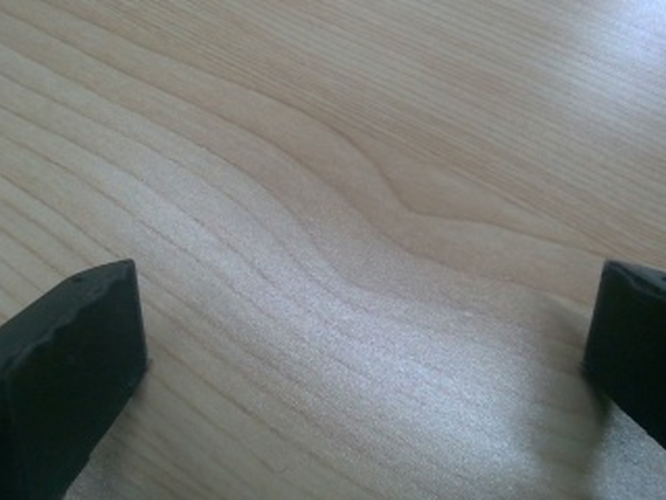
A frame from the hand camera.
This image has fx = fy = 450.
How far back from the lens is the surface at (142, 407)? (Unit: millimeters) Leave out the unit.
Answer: 92
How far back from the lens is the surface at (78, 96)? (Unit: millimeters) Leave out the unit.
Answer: 128
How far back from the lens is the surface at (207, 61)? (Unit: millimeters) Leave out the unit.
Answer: 136
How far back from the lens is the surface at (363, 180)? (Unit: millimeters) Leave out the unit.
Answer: 117
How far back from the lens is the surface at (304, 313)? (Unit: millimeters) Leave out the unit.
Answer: 101
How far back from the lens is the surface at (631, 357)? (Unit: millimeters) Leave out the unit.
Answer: 76
